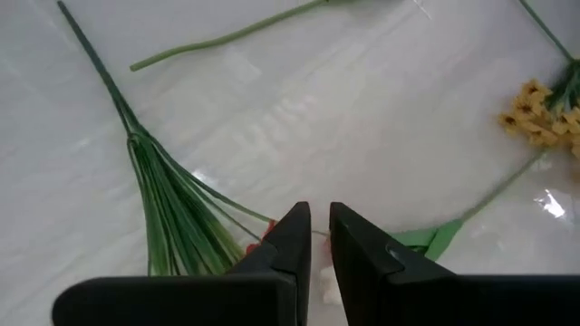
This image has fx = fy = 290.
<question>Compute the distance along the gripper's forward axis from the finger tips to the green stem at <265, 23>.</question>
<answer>Projected onto the approach axis, the distance from the fingertips to the green stem at <265, 23> comes to 0.209 m.</answer>
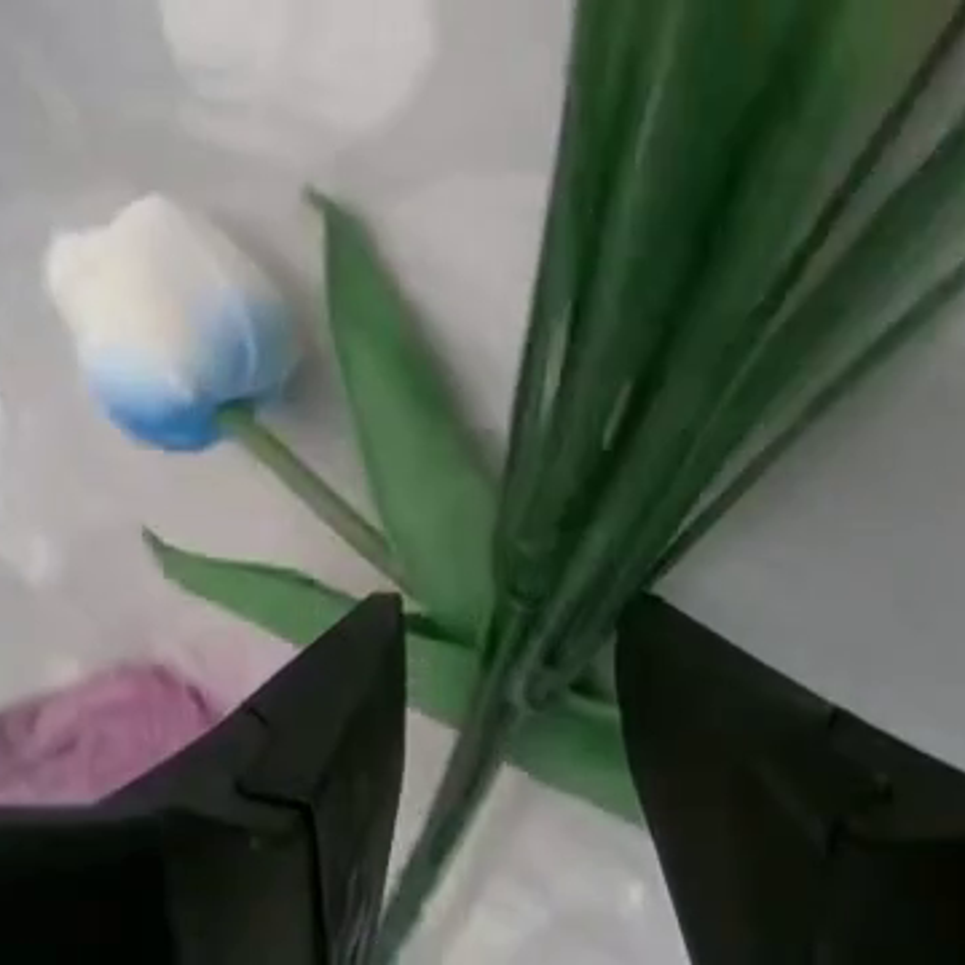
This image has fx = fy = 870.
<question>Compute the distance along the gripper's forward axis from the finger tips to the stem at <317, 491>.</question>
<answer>Projected onto the approach axis, the distance from the fingertips to the stem at <317, 491> comes to 0.053 m.</answer>
